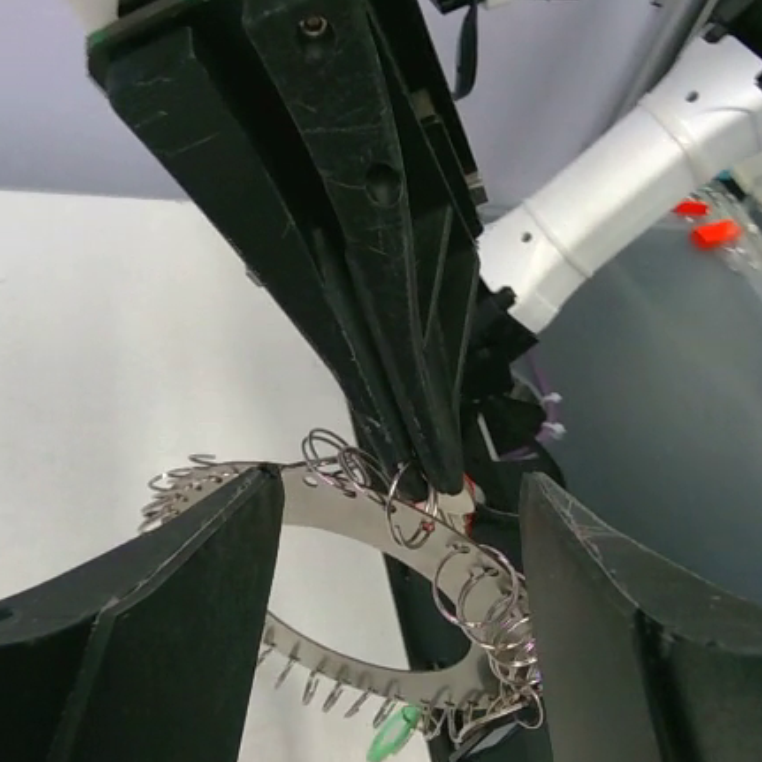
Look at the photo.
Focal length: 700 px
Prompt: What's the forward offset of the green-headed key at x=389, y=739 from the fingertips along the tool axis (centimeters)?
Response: 2.1 centimeters

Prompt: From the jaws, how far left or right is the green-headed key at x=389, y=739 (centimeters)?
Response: Left 1.2 centimeters

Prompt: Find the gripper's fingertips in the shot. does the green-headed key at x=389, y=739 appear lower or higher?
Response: Lower

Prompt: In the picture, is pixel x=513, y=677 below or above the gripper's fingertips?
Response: Below

